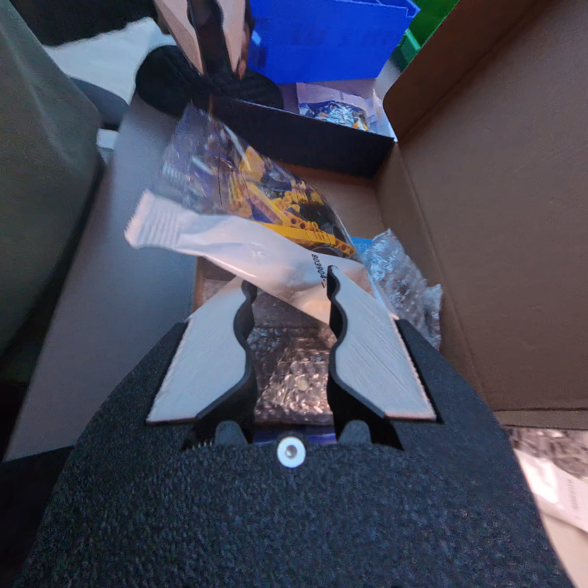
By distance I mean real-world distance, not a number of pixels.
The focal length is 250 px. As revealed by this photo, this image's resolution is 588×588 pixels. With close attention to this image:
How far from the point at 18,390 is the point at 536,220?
397mm

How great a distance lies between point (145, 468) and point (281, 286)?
3.59 inches

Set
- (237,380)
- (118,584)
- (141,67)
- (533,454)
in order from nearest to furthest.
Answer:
(118,584) < (237,380) < (533,454) < (141,67)

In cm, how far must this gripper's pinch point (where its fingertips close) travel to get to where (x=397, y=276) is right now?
12.0

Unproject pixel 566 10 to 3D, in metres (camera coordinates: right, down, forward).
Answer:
(0.206, -0.214, 0.187)

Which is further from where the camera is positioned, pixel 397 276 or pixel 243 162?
pixel 397 276

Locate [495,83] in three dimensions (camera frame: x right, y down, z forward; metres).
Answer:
(0.181, -0.190, 0.222)

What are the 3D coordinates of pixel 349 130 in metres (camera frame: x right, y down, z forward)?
(0.067, -0.197, 0.296)

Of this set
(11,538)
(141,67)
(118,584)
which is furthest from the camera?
(141,67)

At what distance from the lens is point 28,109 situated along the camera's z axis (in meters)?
0.175

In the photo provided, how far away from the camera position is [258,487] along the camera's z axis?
4.7 cm

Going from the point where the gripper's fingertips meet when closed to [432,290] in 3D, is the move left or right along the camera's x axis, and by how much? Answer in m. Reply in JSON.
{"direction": "right", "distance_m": 0.130}

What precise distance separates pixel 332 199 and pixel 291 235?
0.554 feet

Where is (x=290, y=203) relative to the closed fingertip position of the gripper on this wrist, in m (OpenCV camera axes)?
(-0.003, -0.061, 0.051)

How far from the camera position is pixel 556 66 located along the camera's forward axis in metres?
0.187

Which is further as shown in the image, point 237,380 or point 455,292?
point 455,292

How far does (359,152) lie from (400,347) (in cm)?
31.7

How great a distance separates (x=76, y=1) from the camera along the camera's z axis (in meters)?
0.260

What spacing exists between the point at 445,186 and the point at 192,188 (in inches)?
9.48

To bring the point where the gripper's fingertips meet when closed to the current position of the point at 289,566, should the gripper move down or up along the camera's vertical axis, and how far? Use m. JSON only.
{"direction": "down", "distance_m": 0.057}

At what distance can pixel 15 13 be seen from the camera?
7.26 inches

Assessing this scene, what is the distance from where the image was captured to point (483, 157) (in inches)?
8.74

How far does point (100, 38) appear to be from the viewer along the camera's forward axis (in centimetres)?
135.8

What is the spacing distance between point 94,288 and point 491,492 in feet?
0.866

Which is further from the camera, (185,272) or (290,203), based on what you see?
(185,272)

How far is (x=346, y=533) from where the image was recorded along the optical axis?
0.135 feet

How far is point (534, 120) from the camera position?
19.4cm
